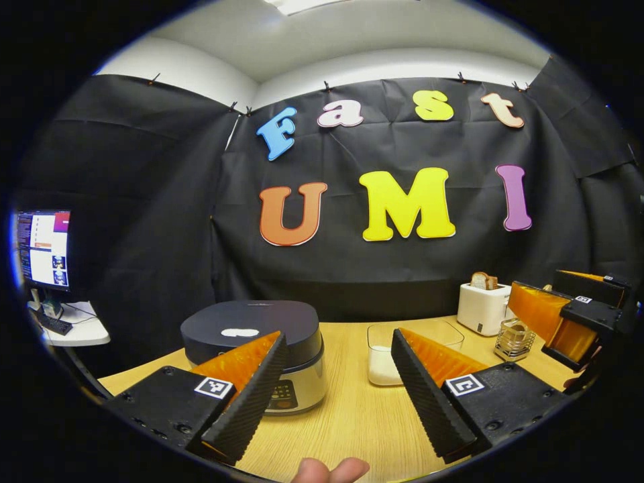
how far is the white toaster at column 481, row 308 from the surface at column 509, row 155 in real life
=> ~26.6 in
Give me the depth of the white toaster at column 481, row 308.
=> ~17.7 in
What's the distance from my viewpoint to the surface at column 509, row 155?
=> ~20.7 in
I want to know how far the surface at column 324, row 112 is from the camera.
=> ~34.4 in
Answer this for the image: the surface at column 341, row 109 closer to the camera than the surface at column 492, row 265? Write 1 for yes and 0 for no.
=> 0
